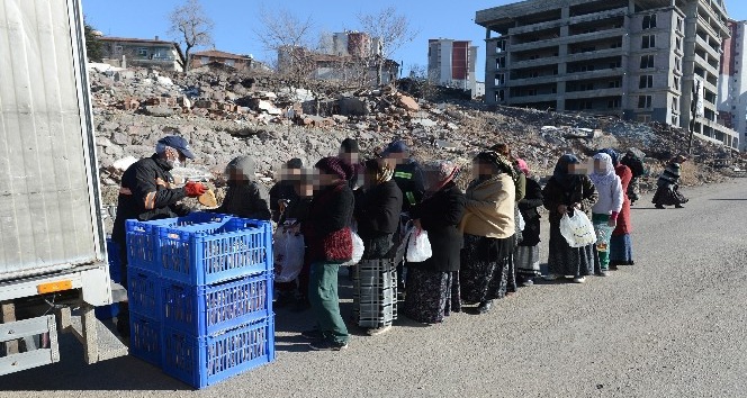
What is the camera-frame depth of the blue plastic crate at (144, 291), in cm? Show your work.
Edges: (145, 270), (145, 316)
Actual size across the view ≈ 35.6 cm
Size in pixels = 316 − 270 = 46 px
Focal length ≈ 540 px
Depth = focal length × actual size / size in pixels = 540 × 35.6 / 46 = 417.9 cm
